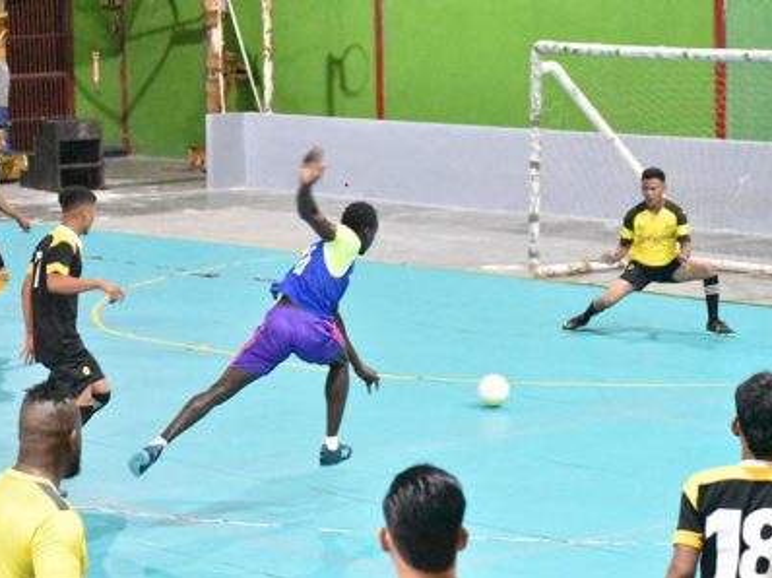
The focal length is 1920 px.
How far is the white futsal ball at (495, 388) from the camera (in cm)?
1509.4
